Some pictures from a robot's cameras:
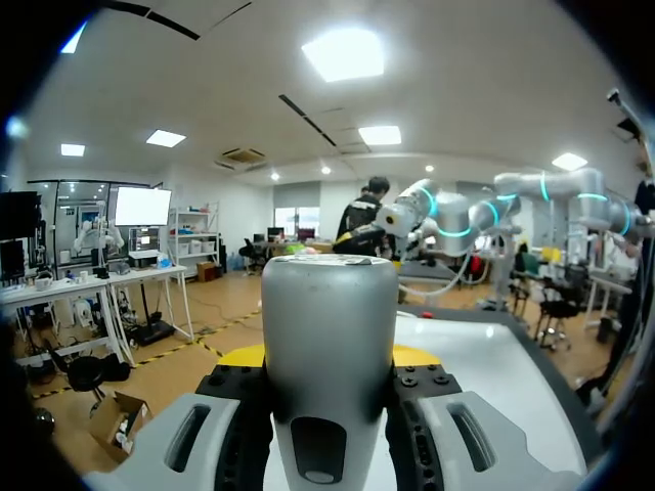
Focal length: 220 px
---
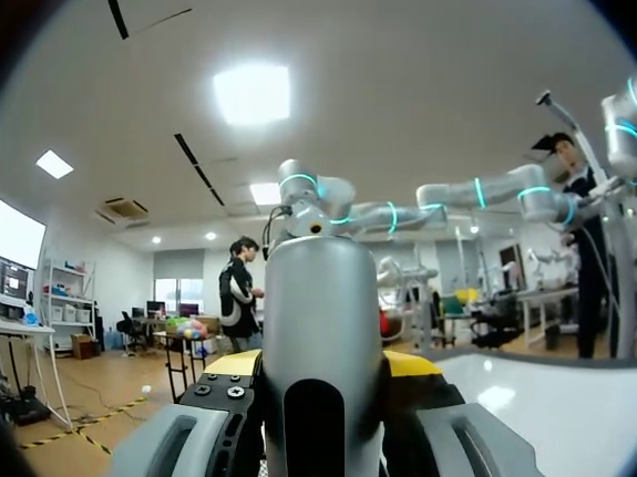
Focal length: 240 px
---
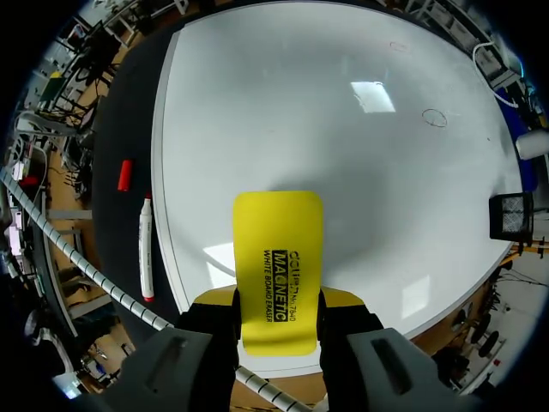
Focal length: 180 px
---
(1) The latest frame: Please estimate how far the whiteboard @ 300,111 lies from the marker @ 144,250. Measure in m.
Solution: 0.22
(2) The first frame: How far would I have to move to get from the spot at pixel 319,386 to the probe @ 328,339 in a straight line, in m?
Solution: 0.02
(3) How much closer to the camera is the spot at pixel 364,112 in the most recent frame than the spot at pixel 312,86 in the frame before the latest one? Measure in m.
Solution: 1.55
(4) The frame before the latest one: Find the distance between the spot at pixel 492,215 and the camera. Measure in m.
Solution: 4.37
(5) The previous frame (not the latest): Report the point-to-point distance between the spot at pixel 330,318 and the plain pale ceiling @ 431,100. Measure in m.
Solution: 2.44
